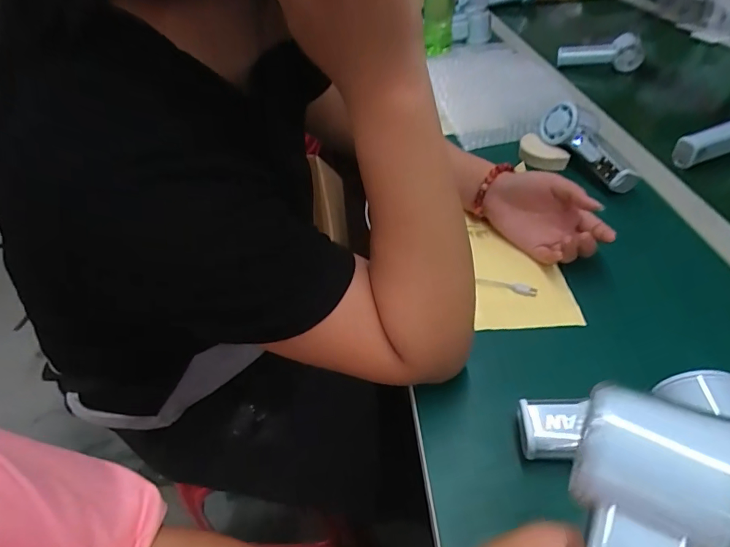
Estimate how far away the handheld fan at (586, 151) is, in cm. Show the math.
Opposite edges: (549, 109), (625, 193)
True size ≈ 15.0 cm
Apparent size = √((625 − 549)² + (193 − 109)²) = 113 px
Focal length ≈ 440 px
Distance from the camera = focal length × true size / apparent size = 440 × 15.0 / 113 = 58.4 cm
